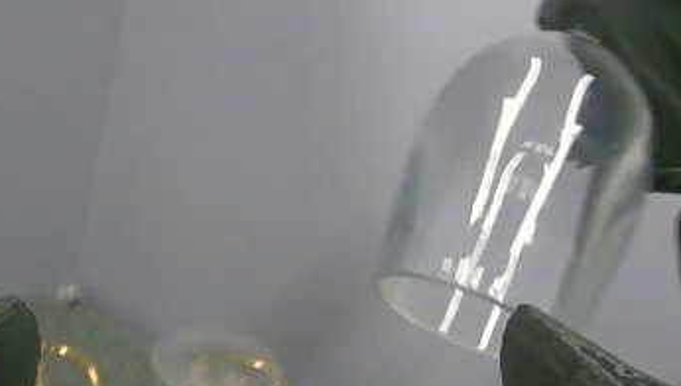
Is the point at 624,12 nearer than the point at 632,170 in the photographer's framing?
No

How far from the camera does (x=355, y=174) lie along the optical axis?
3.068 feet

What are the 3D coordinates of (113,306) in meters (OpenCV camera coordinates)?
(-0.304, 0.151, 1.119)

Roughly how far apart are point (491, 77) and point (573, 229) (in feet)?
0.164

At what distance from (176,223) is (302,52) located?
277mm

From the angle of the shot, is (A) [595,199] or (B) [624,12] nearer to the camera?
(A) [595,199]

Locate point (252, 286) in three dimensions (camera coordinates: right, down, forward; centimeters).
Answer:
(-10.6, 11.3, 102.0)

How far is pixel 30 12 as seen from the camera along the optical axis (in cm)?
87.4

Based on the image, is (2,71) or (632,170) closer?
(632,170)

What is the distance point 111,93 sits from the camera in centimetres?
104.7

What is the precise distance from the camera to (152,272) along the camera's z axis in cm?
108.0

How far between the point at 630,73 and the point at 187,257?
0.831m

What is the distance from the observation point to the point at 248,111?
0.973 meters

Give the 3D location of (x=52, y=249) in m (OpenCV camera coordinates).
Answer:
(-0.367, 0.071, 1.063)

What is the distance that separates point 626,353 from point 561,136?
67.6cm

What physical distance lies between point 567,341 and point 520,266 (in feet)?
0.359

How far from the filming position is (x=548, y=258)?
23.1 centimetres

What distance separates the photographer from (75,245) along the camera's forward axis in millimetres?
1108

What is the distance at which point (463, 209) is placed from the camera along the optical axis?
0.234 meters

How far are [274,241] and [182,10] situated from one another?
288 millimetres

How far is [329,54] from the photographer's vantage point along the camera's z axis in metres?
0.917

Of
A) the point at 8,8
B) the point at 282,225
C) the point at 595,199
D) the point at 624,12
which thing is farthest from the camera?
the point at 282,225

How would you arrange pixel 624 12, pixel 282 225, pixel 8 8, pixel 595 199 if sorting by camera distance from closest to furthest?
pixel 595 199 → pixel 624 12 → pixel 8 8 → pixel 282 225
